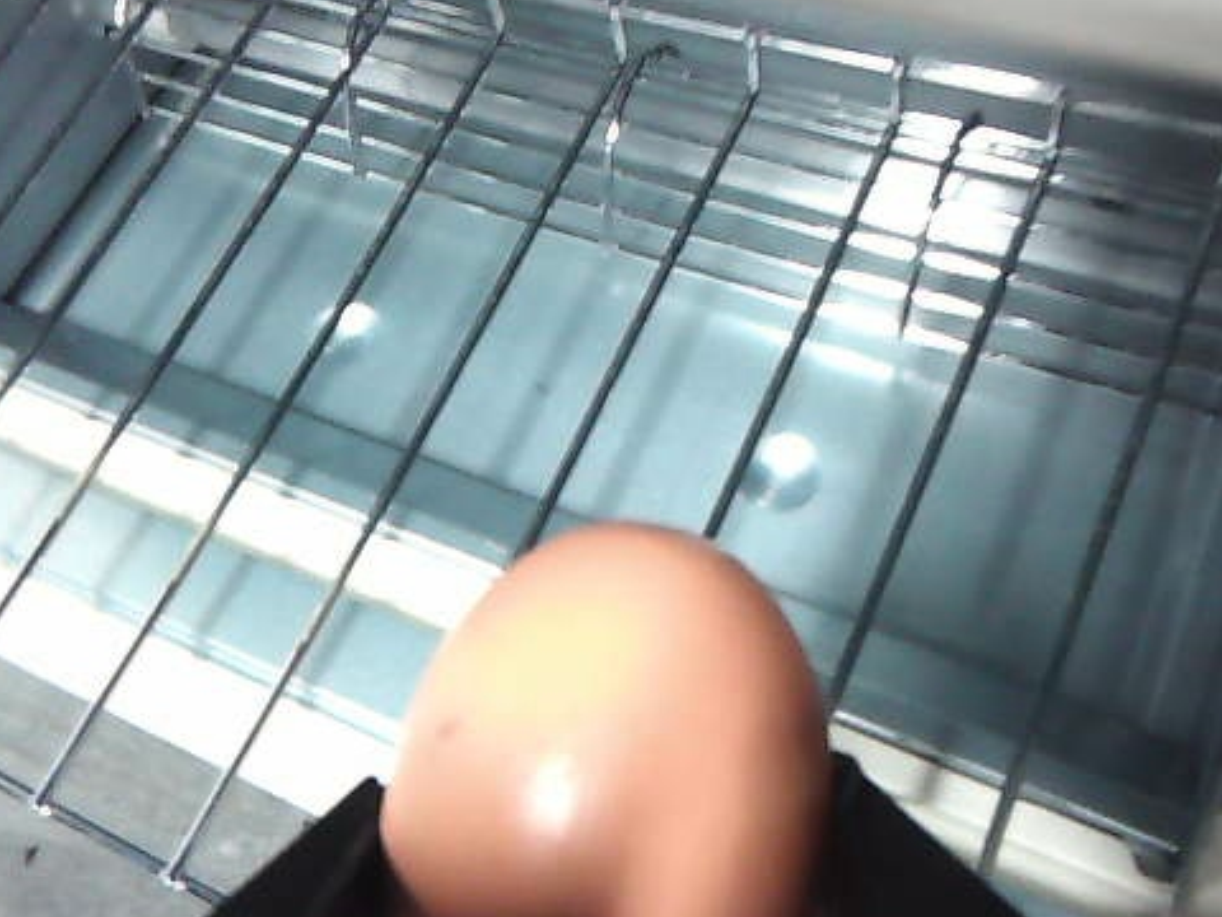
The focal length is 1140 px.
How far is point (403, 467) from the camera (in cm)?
22.2
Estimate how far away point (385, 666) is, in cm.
20.8
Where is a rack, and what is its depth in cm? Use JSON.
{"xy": [1113, 248], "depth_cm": 23.1}
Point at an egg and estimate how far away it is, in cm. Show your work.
Position in the image: (604, 816)
Edge pixels: (388, 794), (815, 865)
Size in the image = √((815 − 388)² + (865 − 794)²) = 433 px
Actual size ≈ 3.9 cm
Depth = focal length × actual size ÷ size in the image = 1140 × 3.9 ÷ 433 = 10.3 cm
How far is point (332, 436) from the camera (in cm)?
24.6
